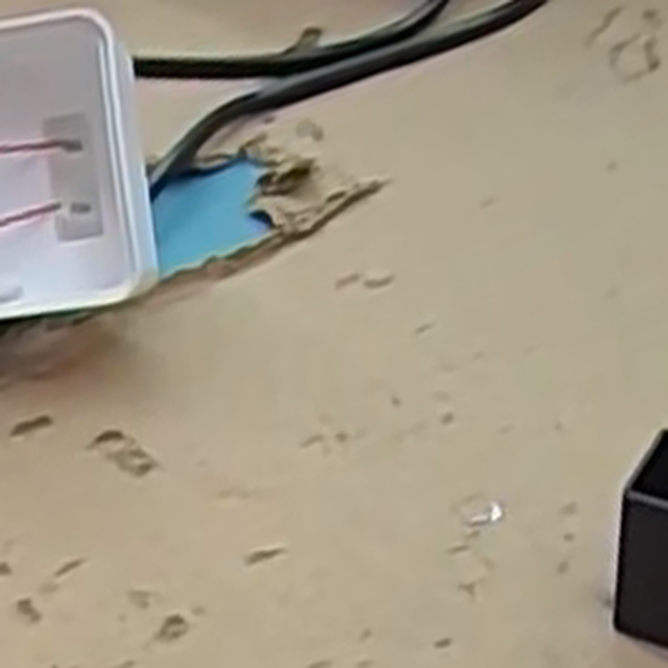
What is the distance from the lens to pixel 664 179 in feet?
1.205

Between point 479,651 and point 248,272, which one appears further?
point 248,272

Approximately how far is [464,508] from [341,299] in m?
0.070

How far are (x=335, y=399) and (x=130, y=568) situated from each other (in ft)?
0.180

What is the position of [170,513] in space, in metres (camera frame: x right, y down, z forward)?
(-0.029, 0.032, 0.291)

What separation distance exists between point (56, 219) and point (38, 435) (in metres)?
0.047

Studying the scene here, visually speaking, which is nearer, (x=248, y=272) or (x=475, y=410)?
(x=475, y=410)

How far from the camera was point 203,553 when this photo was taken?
0.281 metres

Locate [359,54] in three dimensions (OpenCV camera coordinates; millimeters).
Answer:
(7, -72, 428)

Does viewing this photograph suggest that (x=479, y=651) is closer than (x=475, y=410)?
Yes

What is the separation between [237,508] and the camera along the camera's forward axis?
29.0 centimetres

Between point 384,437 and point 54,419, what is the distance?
0.064 metres

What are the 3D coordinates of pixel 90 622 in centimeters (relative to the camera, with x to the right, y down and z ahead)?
(-4.0, 4.8, 27.0)

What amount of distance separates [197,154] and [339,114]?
0.041 metres

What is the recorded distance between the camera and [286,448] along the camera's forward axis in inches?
11.81

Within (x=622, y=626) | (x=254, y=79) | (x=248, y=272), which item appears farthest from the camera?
(x=254, y=79)

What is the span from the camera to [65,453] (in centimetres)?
30.6

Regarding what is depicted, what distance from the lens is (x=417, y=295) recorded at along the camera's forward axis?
0.340 metres

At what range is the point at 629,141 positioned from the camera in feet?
1.261

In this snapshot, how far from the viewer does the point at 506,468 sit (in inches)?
11.53

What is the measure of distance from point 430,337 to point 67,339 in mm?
73

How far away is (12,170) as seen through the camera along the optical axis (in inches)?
12.95

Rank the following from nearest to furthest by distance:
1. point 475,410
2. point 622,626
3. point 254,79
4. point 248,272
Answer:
1. point 622,626
2. point 475,410
3. point 248,272
4. point 254,79
